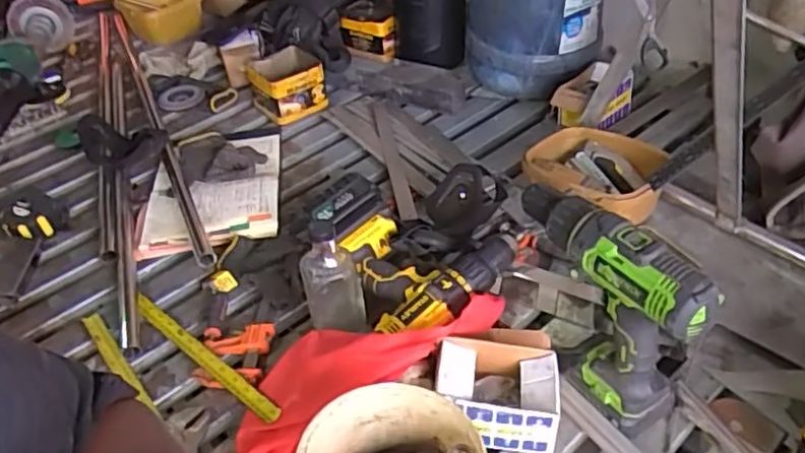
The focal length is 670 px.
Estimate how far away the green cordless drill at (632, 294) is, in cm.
70.1
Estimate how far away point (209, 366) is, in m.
0.824
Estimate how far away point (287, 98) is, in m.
1.232
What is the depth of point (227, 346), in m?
0.816
